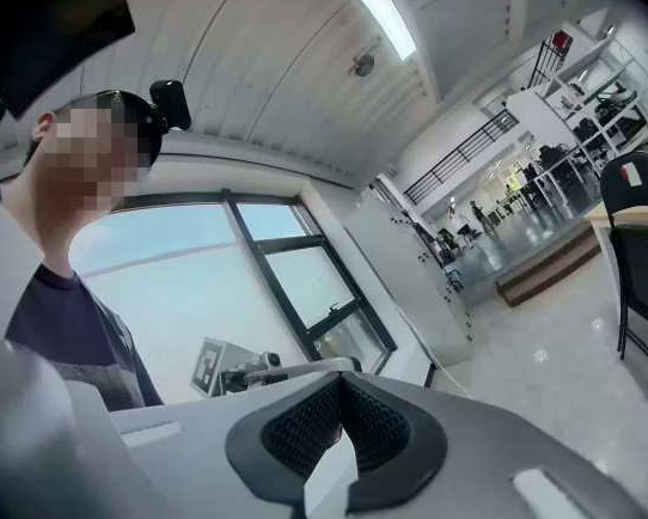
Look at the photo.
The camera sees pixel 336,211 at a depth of 2.13 meters.
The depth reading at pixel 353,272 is 1.97 meters.
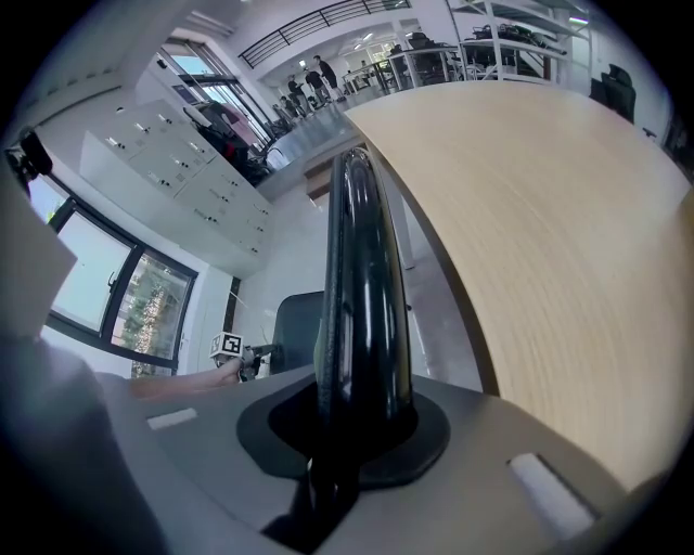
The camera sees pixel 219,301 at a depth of 1.35 meters.
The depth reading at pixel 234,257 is 1.31 meters.
